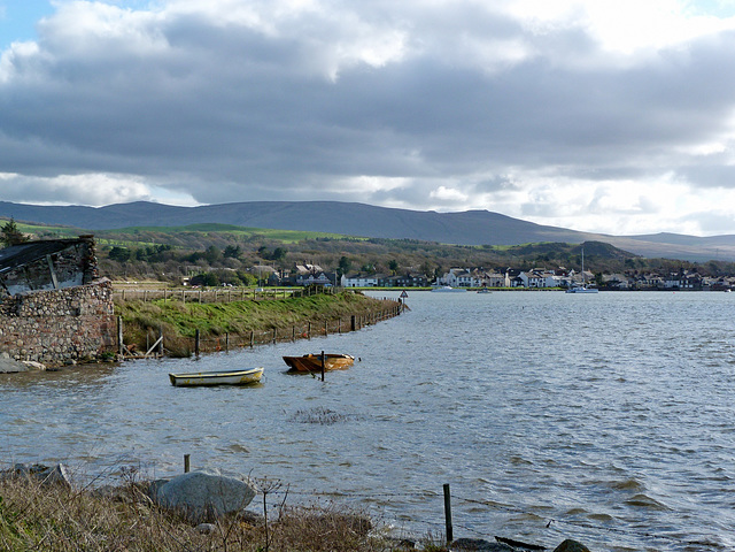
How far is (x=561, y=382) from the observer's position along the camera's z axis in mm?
33438

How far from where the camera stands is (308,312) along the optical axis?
73.3m

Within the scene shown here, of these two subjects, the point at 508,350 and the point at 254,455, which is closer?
the point at 254,455

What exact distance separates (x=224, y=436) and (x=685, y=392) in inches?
799

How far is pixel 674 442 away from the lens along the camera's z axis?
20203 mm

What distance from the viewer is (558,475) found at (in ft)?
54.3

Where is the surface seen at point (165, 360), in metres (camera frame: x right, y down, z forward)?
(-11.64, 4.87, 40.19)

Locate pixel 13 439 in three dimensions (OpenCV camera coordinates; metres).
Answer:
(-9.88, 4.56, 19.41)

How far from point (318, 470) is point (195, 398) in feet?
40.9

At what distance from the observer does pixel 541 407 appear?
26.0m

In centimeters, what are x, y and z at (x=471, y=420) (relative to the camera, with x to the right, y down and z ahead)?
(348, 483, 2331)

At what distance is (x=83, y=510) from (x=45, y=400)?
18.2 meters

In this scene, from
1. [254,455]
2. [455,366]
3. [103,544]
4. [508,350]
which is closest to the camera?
[103,544]

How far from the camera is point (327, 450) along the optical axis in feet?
61.3

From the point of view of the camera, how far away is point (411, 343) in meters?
56.3

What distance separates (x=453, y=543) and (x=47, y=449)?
12.1 meters

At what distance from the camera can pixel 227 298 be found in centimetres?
6250

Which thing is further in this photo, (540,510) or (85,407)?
(85,407)

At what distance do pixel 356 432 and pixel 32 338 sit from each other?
20313 mm

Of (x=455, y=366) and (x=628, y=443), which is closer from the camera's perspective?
(x=628, y=443)

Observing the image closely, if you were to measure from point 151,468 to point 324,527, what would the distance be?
23.2 ft

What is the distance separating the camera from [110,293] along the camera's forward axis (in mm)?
37312

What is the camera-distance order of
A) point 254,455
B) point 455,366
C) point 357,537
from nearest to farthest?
1. point 357,537
2. point 254,455
3. point 455,366
